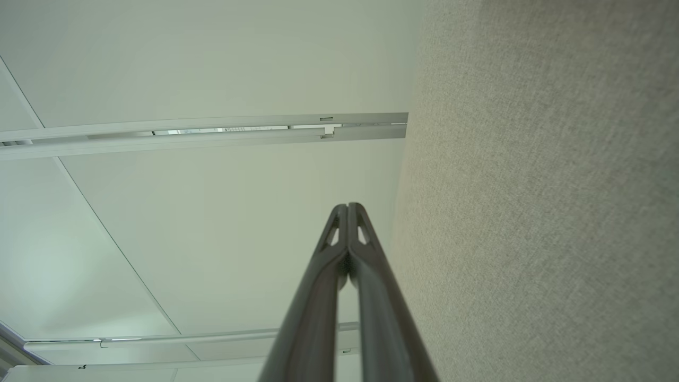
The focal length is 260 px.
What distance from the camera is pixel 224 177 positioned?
67.5 centimetres

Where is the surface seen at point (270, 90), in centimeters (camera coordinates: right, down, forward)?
(-15.3, -22.6, 58.9)

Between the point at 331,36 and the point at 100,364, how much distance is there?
1.61 metres

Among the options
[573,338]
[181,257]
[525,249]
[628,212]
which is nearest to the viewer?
[628,212]

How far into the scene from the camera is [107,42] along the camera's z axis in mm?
518

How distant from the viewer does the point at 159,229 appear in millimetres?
742

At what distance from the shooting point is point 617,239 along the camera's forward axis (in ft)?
0.36

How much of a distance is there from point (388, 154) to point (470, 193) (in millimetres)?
481

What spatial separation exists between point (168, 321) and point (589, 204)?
1.23m

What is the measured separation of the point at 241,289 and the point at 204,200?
1.214ft

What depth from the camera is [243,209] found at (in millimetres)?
735

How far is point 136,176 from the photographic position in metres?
0.66

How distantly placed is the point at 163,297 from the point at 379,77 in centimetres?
100.1

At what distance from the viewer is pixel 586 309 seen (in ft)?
0.41

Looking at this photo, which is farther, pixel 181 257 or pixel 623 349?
pixel 181 257

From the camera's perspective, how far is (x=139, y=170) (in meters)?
0.65

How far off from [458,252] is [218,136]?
577 millimetres

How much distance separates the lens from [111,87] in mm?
563

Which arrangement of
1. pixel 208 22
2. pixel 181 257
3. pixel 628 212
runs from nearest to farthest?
pixel 628 212
pixel 208 22
pixel 181 257

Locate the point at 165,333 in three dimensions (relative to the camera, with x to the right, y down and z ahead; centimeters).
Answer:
(-67.7, 56.0, 100.3)

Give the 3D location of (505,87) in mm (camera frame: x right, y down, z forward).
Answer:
(115, -71, 176)

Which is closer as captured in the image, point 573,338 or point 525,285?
point 573,338

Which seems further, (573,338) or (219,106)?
(219,106)
